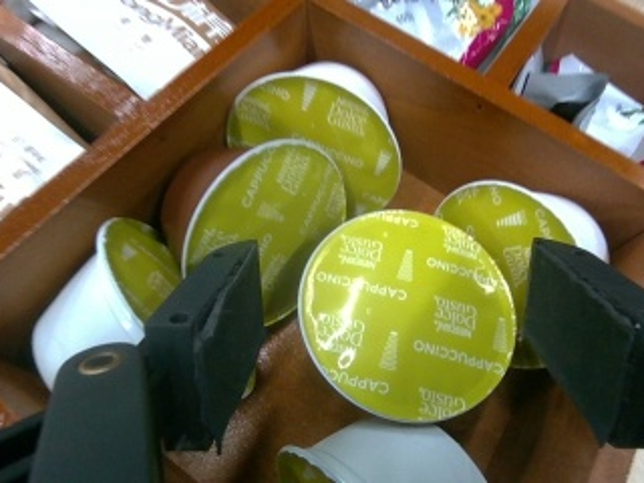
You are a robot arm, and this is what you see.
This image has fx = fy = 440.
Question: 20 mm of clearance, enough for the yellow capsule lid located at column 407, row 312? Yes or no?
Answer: no

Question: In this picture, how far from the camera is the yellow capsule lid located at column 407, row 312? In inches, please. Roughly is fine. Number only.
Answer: 4

